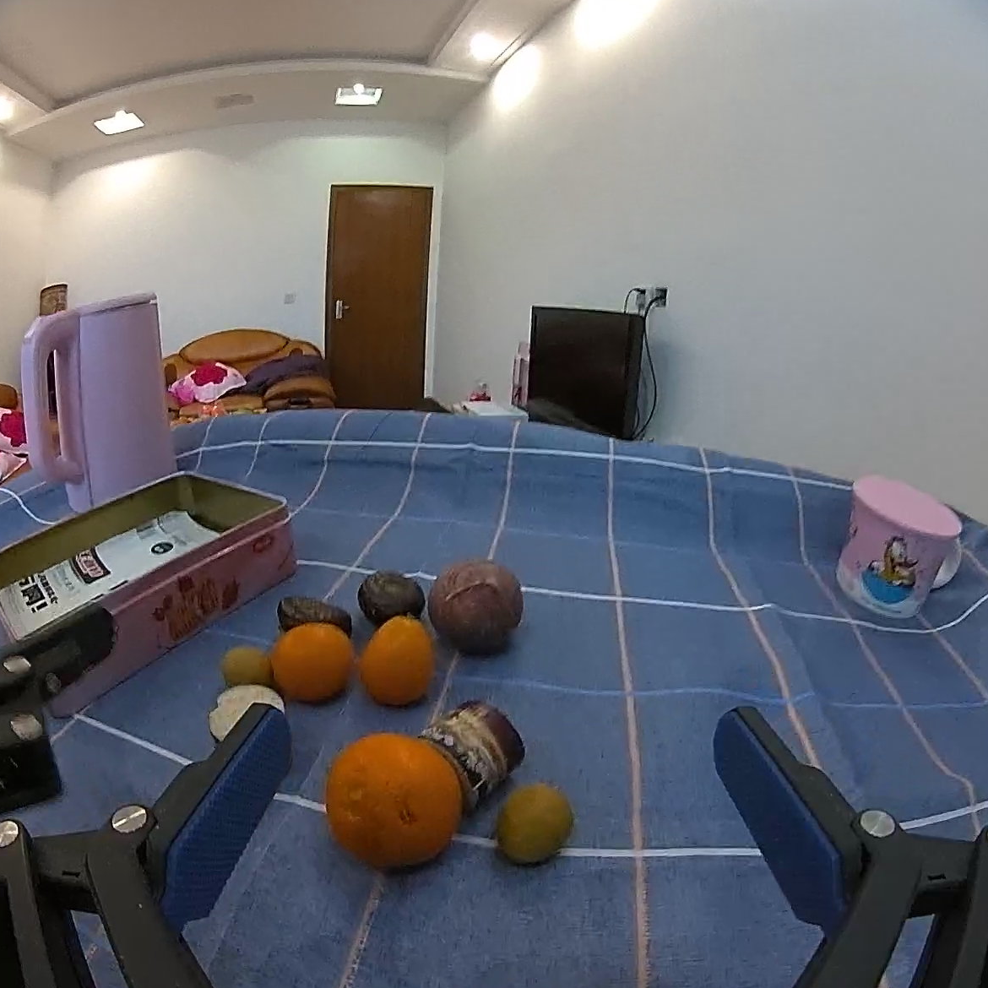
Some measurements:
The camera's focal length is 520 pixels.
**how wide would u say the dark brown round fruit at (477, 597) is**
4.8 cm

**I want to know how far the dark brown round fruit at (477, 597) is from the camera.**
25.1 cm

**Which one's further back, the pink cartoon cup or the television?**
the television

